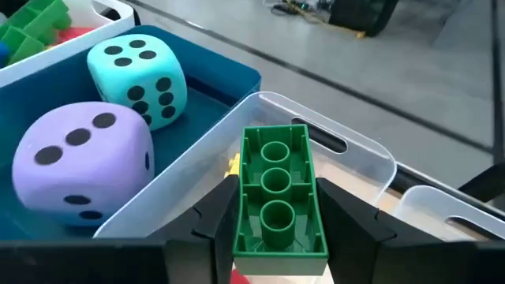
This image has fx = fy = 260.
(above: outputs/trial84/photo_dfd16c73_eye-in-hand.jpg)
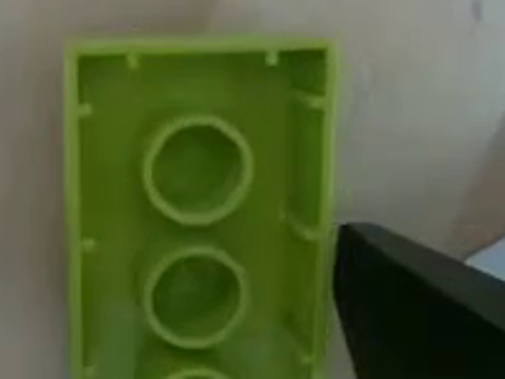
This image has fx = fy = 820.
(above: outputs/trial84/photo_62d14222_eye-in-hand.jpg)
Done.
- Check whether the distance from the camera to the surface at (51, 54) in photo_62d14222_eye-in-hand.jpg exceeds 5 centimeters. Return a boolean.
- True
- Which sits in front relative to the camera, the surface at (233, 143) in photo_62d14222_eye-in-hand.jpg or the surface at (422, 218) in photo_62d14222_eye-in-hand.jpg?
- The surface at (233, 143) in photo_62d14222_eye-in-hand.jpg
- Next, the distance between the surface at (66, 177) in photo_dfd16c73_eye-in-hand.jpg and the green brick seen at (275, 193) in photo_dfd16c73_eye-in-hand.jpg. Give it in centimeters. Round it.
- Around 15 centimeters
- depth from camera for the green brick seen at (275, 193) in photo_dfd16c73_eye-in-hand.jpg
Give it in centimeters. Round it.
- Around 10 centimeters
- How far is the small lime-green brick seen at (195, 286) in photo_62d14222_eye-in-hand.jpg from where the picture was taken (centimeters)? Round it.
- Around 10 centimeters
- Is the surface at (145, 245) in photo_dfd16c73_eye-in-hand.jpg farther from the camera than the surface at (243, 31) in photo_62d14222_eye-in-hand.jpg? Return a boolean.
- False
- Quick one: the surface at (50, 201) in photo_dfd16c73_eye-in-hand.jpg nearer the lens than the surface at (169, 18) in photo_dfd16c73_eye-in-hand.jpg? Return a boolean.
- True
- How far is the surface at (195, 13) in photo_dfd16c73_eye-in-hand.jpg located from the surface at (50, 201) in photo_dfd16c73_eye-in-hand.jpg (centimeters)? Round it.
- Around 261 centimeters
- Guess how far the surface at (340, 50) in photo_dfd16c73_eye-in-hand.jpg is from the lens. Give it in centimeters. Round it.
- Around 219 centimeters
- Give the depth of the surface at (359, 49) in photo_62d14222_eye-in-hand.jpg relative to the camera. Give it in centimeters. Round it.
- Around 11 centimeters
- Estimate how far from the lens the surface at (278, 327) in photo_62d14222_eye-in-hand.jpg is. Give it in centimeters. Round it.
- Around 10 centimeters
